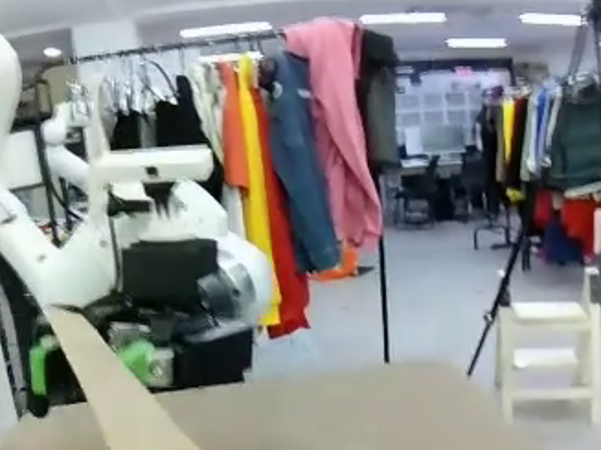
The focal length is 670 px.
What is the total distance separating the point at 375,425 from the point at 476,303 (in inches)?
128.11

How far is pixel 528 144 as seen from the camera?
14.420 feet

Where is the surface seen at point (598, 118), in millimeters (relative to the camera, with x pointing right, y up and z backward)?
(1727, 656, -3612)

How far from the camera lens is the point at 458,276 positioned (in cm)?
448.3

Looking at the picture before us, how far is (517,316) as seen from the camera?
2.452m

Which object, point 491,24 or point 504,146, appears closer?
point 504,146

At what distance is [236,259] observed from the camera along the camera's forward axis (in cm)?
52.2

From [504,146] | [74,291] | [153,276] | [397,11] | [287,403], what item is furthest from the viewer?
[397,11]

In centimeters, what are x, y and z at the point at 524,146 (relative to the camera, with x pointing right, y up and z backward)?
(156.6, 57.9, -450.1)

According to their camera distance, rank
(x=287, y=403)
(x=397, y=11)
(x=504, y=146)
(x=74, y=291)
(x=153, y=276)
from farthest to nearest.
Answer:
1. (x=397, y=11)
2. (x=504, y=146)
3. (x=287, y=403)
4. (x=74, y=291)
5. (x=153, y=276)

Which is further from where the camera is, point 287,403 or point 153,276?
point 287,403

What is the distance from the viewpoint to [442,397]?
75.8 centimetres

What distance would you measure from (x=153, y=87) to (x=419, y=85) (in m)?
3.812

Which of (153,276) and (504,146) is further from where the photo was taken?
(504,146)

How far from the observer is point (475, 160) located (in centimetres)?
538.8

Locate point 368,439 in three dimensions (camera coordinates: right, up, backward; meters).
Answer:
(0.073, -0.224, -0.674)

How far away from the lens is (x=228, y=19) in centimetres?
567.7

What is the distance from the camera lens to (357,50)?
1.947 metres

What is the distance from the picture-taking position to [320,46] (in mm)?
1915

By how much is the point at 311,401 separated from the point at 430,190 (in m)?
4.881

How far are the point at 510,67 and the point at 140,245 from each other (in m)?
5.452

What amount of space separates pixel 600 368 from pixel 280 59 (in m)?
1.709

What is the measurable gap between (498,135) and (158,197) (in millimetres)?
4681
